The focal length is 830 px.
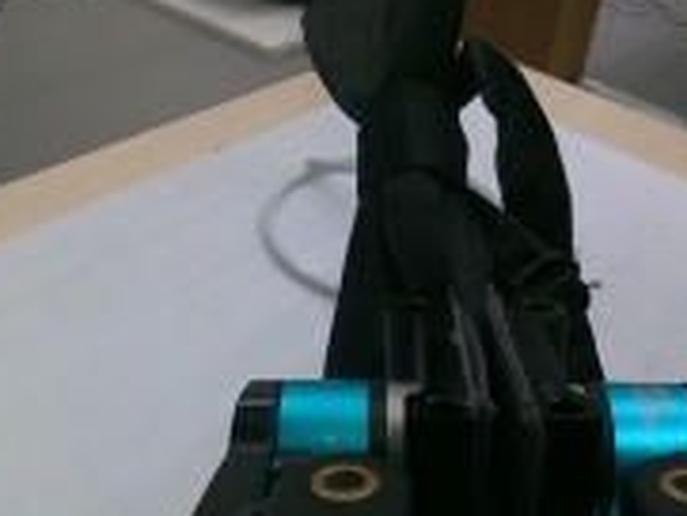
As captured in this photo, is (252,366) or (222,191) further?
(222,191)

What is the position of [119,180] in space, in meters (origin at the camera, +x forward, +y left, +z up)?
(0.480, 0.127, 0.043)

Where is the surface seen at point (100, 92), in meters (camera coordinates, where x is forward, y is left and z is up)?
(1.919, 0.544, 0.369)

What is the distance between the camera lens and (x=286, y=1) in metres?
2.360

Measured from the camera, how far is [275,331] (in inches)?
14.08

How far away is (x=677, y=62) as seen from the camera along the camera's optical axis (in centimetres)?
238.3

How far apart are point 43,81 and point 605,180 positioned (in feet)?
5.607

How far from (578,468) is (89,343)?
0.295 metres

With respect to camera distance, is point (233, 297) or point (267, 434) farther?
point (233, 297)

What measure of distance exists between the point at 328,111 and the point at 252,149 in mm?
71

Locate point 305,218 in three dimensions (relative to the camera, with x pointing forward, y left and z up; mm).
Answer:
(432, 19, 20)

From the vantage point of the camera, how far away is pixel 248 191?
0.447m

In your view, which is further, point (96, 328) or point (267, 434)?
point (96, 328)

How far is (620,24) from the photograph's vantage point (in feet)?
8.509

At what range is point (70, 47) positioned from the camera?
2103mm

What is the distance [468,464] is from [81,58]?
2.136m

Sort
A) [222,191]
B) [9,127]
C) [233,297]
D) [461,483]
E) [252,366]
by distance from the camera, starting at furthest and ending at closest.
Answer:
[9,127]
[222,191]
[233,297]
[252,366]
[461,483]

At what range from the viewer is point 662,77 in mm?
2288

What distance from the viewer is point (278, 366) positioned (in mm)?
340

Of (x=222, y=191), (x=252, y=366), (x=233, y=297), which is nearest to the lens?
(x=252, y=366)

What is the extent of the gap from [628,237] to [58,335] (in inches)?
11.53

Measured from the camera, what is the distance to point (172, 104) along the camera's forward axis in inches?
75.04
